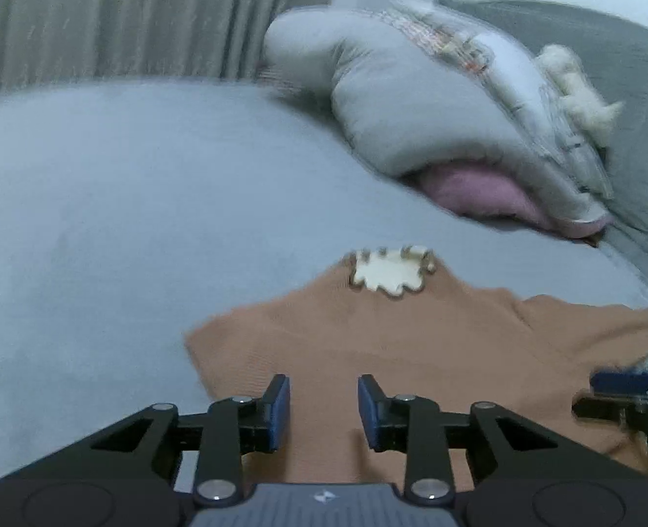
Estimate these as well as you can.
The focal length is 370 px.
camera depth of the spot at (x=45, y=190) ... 13 inches
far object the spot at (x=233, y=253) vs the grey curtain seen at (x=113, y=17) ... The grey curtain seen at (x=113, y=17)
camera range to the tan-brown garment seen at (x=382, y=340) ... 10 inches
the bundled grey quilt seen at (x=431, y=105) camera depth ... 20 inches
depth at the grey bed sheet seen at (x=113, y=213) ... 12 inches
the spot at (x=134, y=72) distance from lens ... 68 inches
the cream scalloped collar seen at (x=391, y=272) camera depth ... 12 inches
